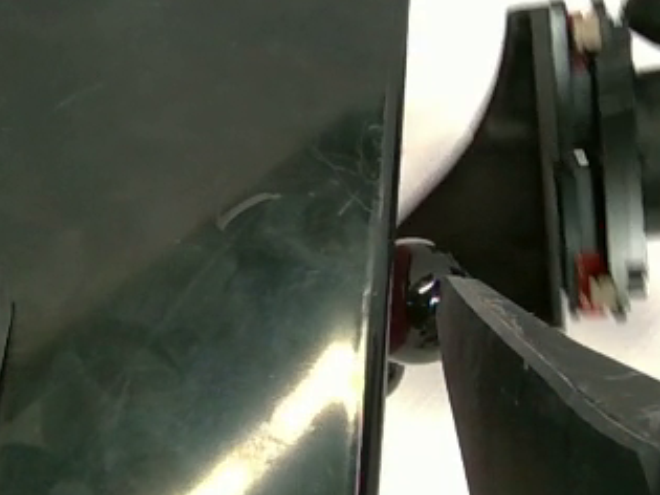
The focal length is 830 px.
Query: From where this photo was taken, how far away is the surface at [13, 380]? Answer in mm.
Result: about 148 mm
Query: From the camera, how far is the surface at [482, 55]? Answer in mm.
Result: about 428 mm
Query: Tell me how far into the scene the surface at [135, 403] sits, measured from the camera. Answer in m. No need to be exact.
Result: about 0.15 m
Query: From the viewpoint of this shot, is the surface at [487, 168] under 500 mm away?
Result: yes
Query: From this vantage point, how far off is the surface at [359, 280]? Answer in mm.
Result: about 169 mm
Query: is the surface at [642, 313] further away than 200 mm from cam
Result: yes
